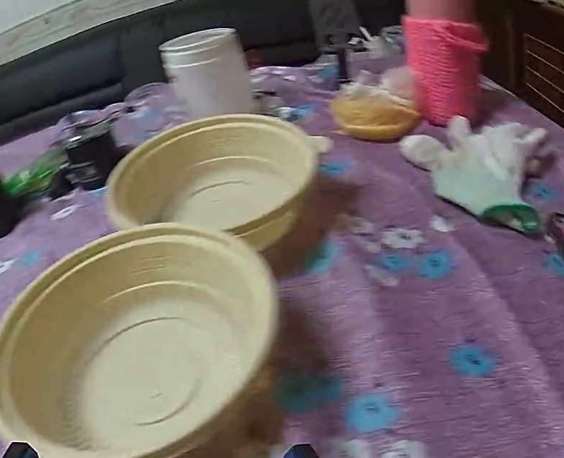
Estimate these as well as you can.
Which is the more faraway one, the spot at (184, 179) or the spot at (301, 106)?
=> The spot at (301, 106)
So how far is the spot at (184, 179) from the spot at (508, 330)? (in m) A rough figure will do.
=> 0.26 m
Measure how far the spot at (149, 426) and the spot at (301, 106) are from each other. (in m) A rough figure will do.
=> 0.41 m
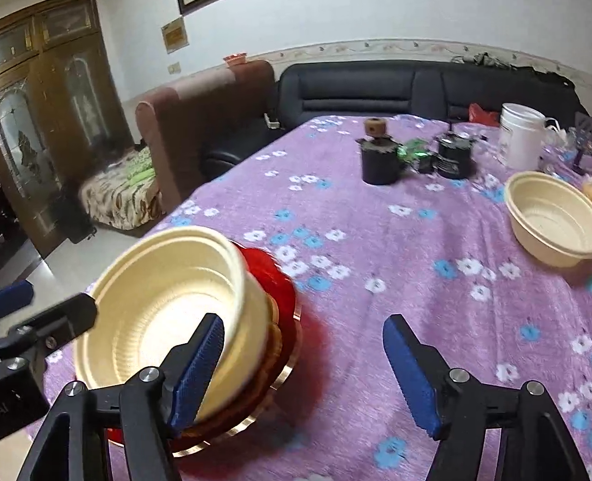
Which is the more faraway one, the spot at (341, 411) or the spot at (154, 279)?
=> The spot at (154, 279)
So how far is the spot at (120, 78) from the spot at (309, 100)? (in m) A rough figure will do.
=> 2.51 m
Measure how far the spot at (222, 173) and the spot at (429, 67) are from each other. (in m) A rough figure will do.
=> 1.22 m
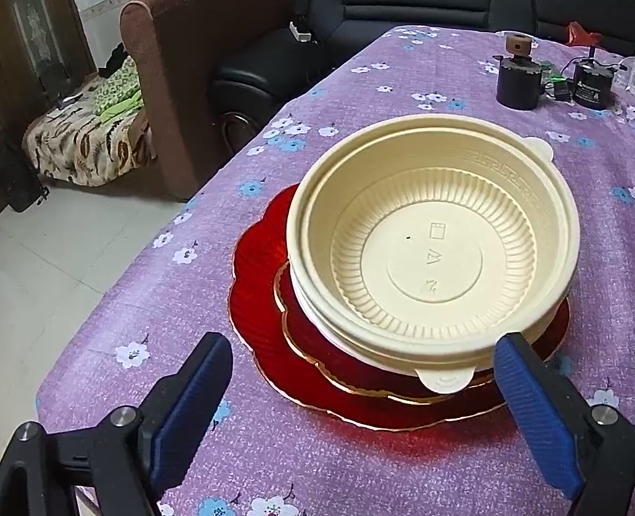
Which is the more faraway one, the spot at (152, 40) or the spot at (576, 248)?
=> The spot at (152, 40)
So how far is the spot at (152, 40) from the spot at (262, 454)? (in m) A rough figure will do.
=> 1.29 m
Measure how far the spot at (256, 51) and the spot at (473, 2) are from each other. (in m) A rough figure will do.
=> 0.89 m
